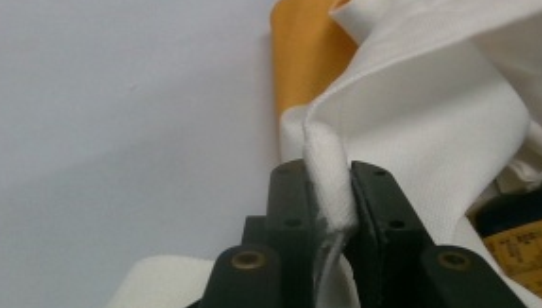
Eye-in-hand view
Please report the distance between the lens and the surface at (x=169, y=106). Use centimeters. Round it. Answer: Looks like 18 cm.
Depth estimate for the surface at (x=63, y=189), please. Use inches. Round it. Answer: Close to 6 in.
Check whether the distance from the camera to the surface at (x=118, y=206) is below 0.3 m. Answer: yep
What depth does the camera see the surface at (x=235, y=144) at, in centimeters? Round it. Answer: Close to 18 cm.
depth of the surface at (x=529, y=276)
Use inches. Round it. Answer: Roughly 5 in.
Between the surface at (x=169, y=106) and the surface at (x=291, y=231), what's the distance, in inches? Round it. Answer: 5 in
